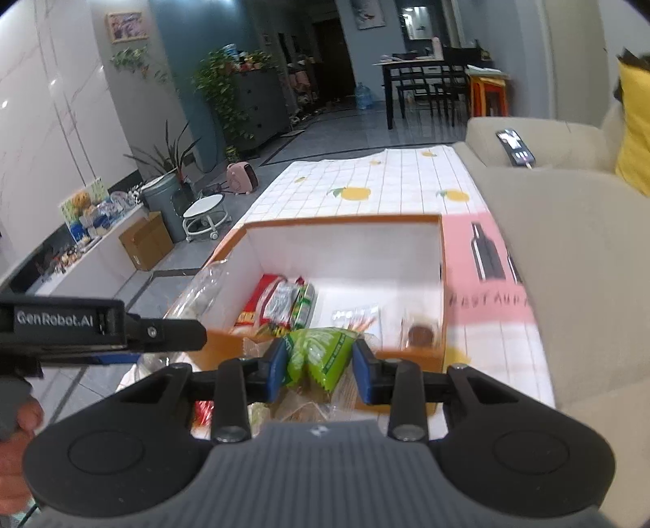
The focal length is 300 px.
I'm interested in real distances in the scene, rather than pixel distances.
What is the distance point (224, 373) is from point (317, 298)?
375 millimetres

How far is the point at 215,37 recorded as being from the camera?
247.5cm

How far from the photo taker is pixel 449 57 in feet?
7.223

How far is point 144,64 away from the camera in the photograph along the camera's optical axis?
5.559ft

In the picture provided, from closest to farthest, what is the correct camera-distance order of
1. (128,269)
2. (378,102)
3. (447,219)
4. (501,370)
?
(501,370) → (447,219) → (128,269) → (378,102)

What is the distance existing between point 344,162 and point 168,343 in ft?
2.998

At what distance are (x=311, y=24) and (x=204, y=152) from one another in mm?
4031

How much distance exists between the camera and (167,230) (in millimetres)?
1680

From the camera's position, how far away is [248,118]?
2758mm

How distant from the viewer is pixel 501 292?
0.372 m

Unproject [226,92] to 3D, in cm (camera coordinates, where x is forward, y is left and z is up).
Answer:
(249.6, 92.2, 176.9)

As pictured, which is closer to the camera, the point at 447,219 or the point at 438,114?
the point at 447,219

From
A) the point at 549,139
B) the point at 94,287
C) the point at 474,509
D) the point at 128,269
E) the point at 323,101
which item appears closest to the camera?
the point at 474,509

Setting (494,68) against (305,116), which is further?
(305,116)

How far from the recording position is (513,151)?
71.8cm

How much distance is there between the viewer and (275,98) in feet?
10.885

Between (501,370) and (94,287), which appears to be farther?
(94,287)

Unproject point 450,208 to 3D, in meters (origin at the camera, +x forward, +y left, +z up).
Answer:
(0.584, -0.269, 0.137)

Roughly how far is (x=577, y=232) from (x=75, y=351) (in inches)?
26.94

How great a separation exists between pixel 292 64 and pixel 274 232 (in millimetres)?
5436

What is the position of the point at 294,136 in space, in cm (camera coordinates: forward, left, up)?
(349.6, 32.5, 170.3)

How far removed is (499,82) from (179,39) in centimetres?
282.6

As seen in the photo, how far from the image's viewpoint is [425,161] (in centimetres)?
81.9
